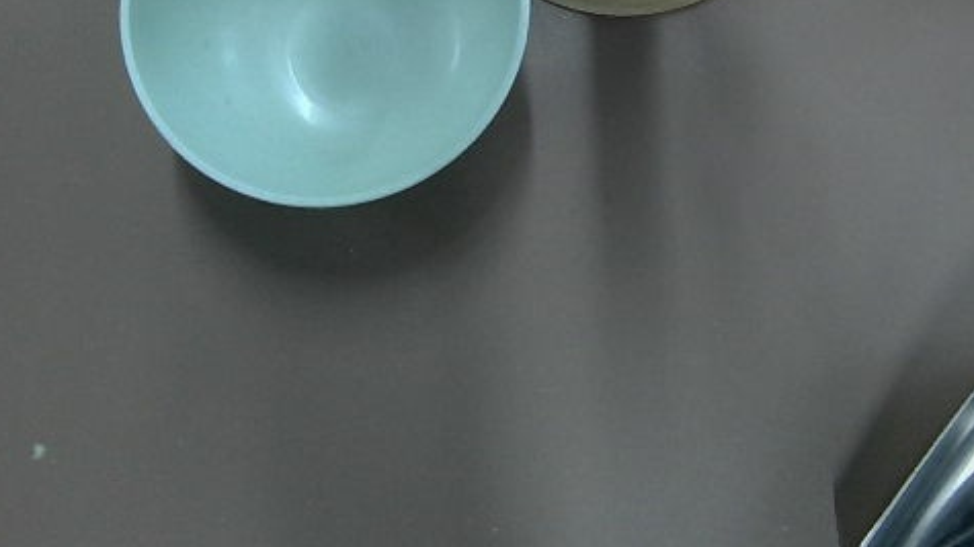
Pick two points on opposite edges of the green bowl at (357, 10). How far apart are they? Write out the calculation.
Actual size ≈ 13.4 cm
Edge pixels: (122, 10), (528, 10)
Apparent size = 528 - 122 = 406 px
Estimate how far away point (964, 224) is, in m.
0.36
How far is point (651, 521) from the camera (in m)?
0.35
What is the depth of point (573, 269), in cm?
35.9
